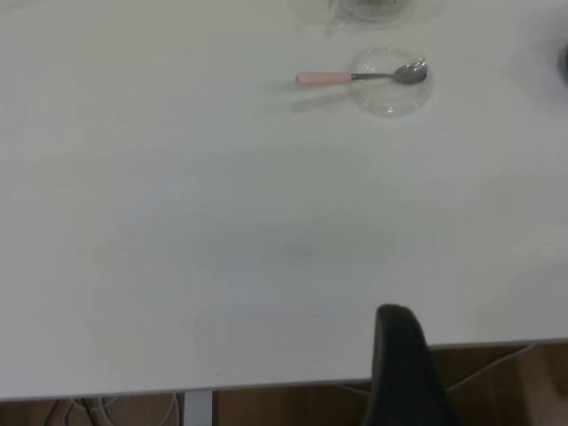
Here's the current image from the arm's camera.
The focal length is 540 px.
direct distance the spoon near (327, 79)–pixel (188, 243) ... 22 cm
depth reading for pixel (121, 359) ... 45 cm
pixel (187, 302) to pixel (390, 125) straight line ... 26 cm
